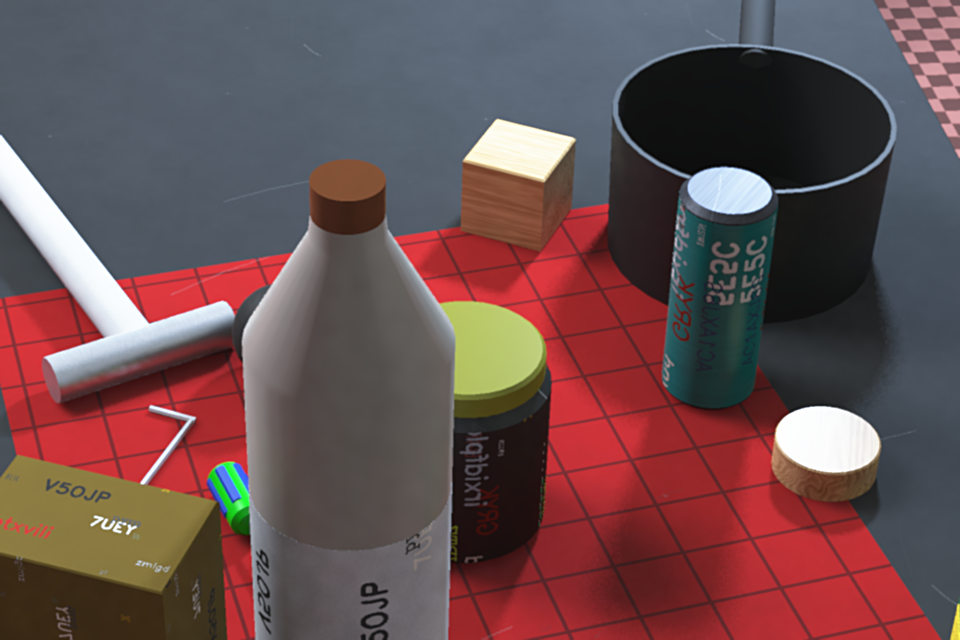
In camera coordinates, the can @ [718, 287] has a depth of 1.20m.
The block @ [517, 185] has a depth from the camera of 1.35m.
Of the two, pixel [413, 549] and the hex key @ [174, 443], the farther is the hex key @ [174, 443].
The z-distance from the camera to the hammer @ [103, 302] is 1.28m.
From the camera's viewpoint, the closer of pixel [392, 158] and pixel [648, 621] is pixel [648, 621].
Along the camera's viewing axis, pixel [662, 511] is 1.18m out.
Pixel [472, 210] lies at roughly 1.38m from the camera.
